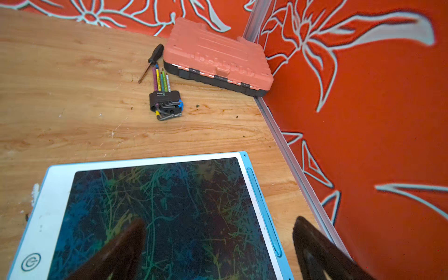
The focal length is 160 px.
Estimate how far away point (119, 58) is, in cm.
35.8
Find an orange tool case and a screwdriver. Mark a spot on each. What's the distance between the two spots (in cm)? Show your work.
Orange tool case: pixel (206, 57), depth ≈ 35.0 cm
Screwdriver: pixel (157, 51), depth ≈ 38.3 cm
Offset in the image plane ≈ 12.4 cm
Depth offset = 38.3 - 35.0 = 3.3 cm
Total distance = √(offset in the image plane² + depth offset²) = √(12.4² + 3.3²) = 12.8 cm
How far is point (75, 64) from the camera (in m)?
0.317
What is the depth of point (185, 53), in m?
0.337
